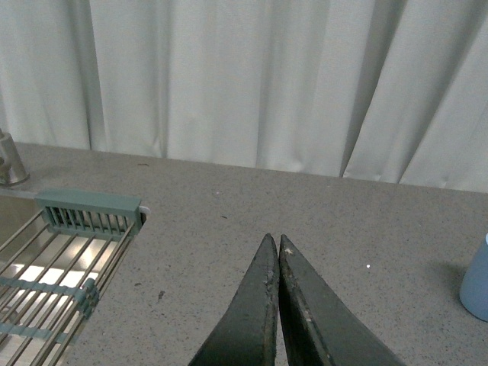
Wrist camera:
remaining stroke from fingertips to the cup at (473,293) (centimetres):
19.3
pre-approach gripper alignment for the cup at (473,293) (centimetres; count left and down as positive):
[-29.1, 24.6]
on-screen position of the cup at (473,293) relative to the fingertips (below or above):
below
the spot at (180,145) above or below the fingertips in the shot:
above
